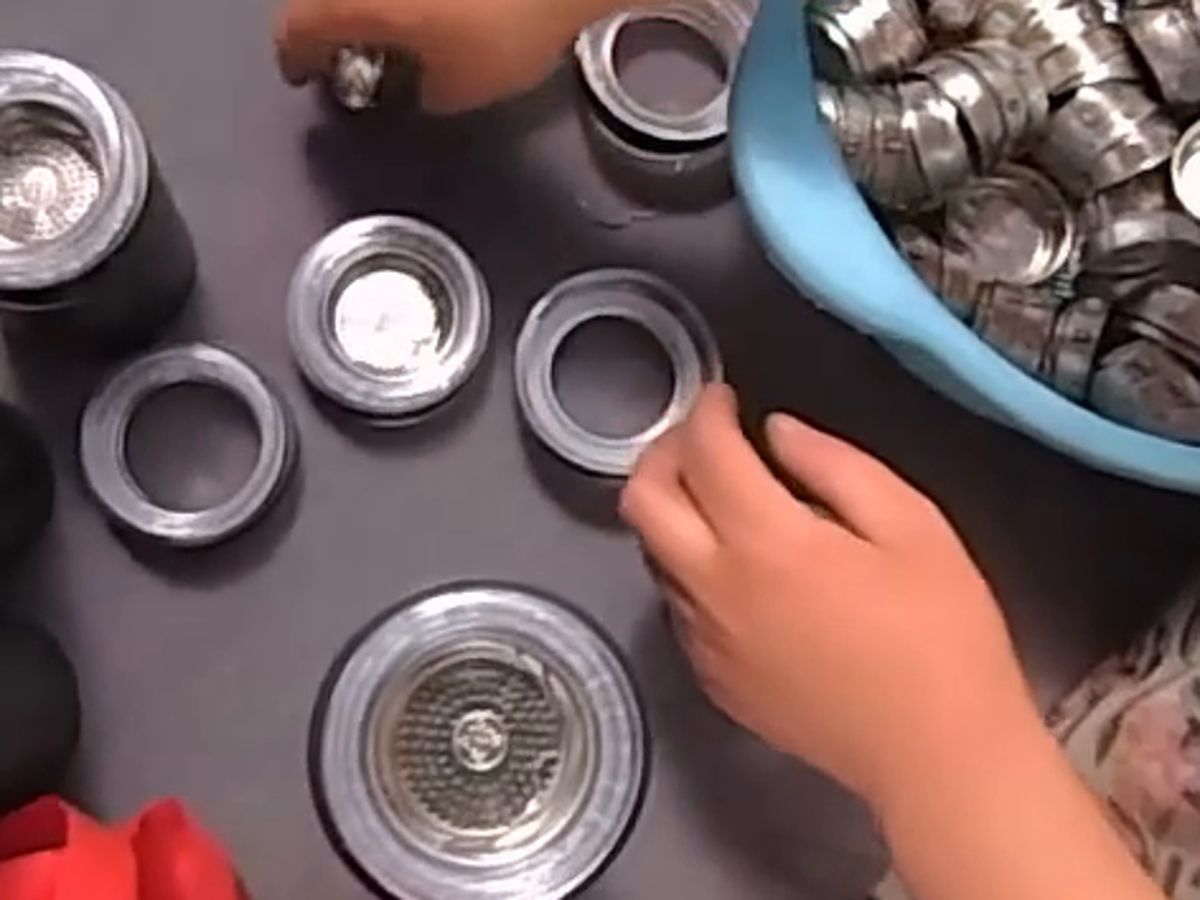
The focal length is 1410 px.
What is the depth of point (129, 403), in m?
0.458
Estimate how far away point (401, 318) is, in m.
0.470
